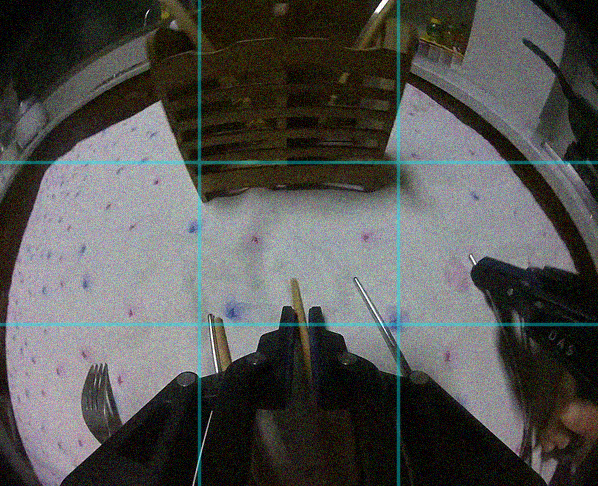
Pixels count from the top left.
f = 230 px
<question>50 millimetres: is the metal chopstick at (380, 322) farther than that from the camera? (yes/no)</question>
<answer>Yes.</answer>
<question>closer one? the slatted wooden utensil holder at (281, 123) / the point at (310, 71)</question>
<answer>point at (310, 71)</answer>
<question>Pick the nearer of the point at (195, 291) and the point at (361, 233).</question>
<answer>point at (195, 291)</answer>
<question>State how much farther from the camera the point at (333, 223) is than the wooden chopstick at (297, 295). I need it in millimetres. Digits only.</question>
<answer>29</answer>
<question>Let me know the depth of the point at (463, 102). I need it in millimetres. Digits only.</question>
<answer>309</answer>
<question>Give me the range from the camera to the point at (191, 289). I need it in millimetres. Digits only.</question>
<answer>130</answer>
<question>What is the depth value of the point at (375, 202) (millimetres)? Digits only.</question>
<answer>168</answer>
